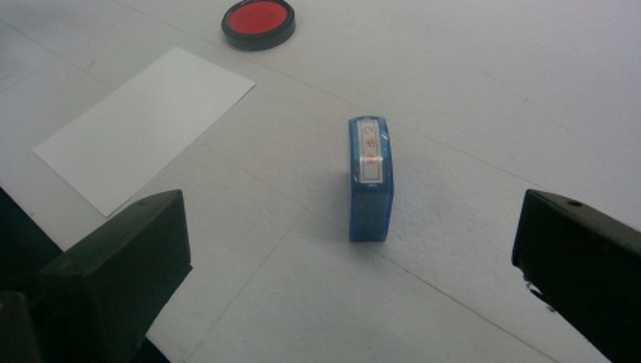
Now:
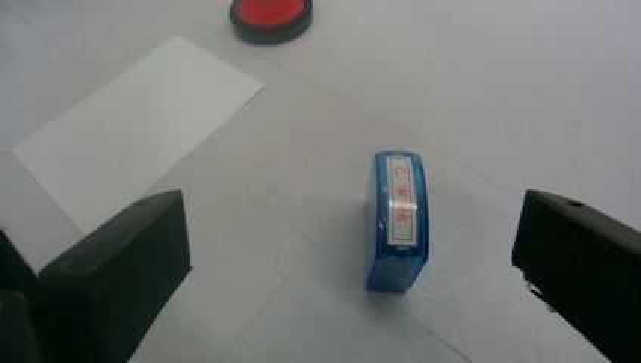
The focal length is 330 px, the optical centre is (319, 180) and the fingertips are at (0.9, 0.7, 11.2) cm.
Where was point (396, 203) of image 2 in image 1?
[365, 152]
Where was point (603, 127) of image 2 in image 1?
[548, 100]
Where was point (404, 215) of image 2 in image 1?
[372, 160]
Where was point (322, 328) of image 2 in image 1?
[314, 275]
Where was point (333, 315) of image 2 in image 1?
[323, 263]
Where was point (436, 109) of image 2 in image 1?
[405, 94]
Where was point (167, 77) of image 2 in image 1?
[168, 82]
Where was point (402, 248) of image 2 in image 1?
[372, 186]
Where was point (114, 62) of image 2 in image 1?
[120, 73]
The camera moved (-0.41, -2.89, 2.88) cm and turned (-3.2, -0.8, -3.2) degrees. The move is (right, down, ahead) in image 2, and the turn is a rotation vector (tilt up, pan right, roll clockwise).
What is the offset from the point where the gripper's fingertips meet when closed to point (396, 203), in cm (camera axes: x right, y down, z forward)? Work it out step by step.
In image 1: (365, 152)
Lens distortion: small
With the camera's turn undone = (365, 152) rotated by (3.2, 0.8, 3.2) degrees = (372, 136)
Disparity in y = 136 - 203 = -67 px
Pixels from centre = 136 - 180 = -44 px
Depth = (focal length * move down - pixels from centre * move ahead) / disparity = (330 * (-2.89) - (-44) * 2.88) / (-67) = (-953.7 - (-126.72)) / (-67) = -826.98 / (-67) = 12.3 cm
Right of the camera = (x - centre x) * depth / focal length = (396 - 319) * 12.3 / 330 = 2.9 cm
Down from the camera = (y - centre y) * depth / focal length = (203 - 180) * 12.3 / 330 = 0.9 cm
From the fingertips = (right, down, depth) - fingertips = (2.9, 0.9, 12.3) - (0.9, 0.7, 11.2) = (2.0, 0.2, 1.1) cm
Would the fingertips close on that exact spot? maybe
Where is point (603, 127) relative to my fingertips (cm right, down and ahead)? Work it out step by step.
In image 1: (548, 100)
Lens distortion: small
With the camera's turn undone = (548, 100) rotated by (3.2, 0.8, 3.2) degrees = (563, 93)
Disparity in x = 563 - 603 = -40 px
Pixels from centre = 563 - 319 = 244 px
Depth = (focal length * move right - pixels from centre * move ahead) / disparity = (330 * (-0.41) - 244 * 2.88) / (-40) = (-135.3 - 702.72) / (-40) = -838.02 / (-40) = 21.0 cm
Right of the camera: about 18.3 cm
Down from the camera: about -3.4 cm
From the fingertips = (right, down, depth) - fingertips = (18.3, -3.4, 21.0) - (0.9, 0.7, 11.2) = (17.4, -4.1, 9.8) cm
Would the fingertips close on that exact spot? no
